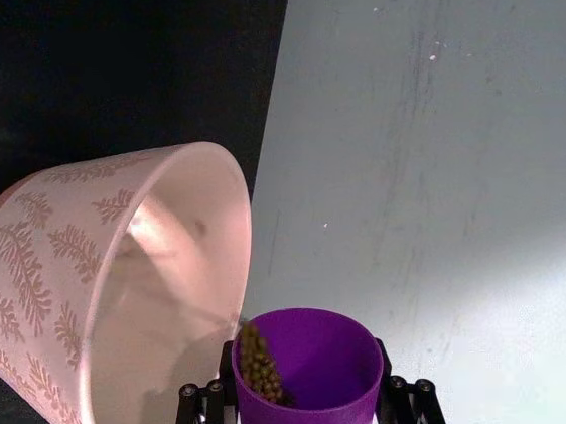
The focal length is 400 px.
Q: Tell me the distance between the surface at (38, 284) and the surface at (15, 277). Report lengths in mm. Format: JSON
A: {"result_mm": 13}
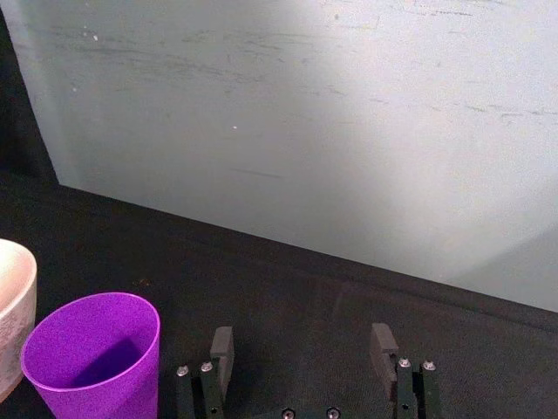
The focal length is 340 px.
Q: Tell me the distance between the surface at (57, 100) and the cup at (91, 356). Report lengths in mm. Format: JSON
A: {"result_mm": 839}
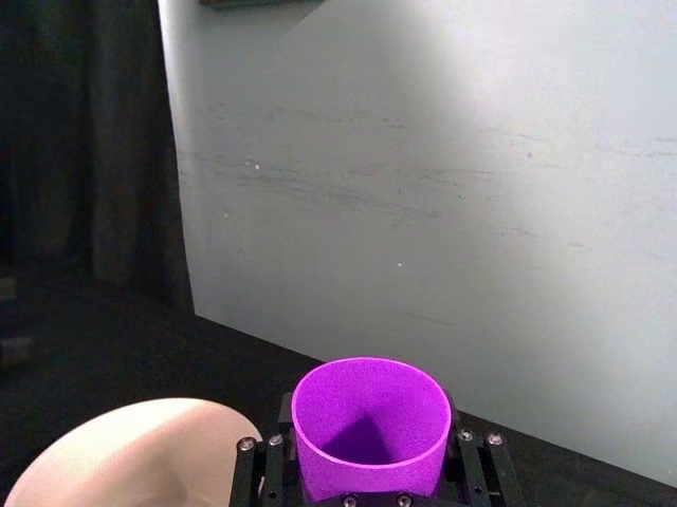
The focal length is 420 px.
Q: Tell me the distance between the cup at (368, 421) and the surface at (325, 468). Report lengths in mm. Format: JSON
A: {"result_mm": 47}
